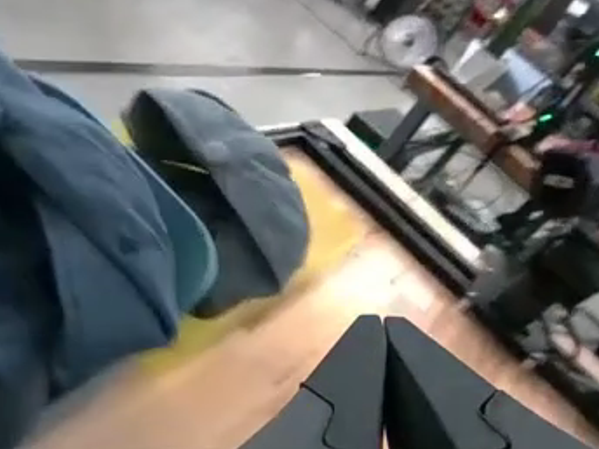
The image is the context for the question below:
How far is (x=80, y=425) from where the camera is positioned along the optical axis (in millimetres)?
336

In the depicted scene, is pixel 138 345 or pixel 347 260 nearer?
pixel 138 345

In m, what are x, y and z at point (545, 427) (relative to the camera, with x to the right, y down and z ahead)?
(0.029, 0.024, 0.063)

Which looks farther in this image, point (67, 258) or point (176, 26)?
point (176, 26)

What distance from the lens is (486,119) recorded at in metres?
1.742

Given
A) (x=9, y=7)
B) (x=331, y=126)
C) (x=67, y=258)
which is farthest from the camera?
(x=9, y=7)

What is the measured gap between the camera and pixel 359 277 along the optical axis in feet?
2.057

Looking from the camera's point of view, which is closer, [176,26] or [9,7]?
[9,7]

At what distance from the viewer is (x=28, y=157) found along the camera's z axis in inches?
8.98

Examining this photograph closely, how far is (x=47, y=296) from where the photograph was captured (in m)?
0.259

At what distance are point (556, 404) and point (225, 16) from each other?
3.623m

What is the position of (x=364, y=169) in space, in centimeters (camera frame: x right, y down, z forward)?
(9.7, -7.9, 82.3)

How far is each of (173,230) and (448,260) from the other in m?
0.506

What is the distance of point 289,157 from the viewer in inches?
29.20

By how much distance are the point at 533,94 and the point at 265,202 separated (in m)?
1.830

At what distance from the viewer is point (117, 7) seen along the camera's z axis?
9.719ft

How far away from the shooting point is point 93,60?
95.99 inches

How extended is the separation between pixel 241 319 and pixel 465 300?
352 mm

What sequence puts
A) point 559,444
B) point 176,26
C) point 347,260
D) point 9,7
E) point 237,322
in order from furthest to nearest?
point 176,26 > point 9,7 > point 347,260 > point 237,322 > point 559,444

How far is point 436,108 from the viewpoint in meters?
1.735

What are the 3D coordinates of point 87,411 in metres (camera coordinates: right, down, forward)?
(-0.127, 0.113, 0.345)

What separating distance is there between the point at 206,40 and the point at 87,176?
10.625ft

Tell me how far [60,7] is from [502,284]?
99.41 inches
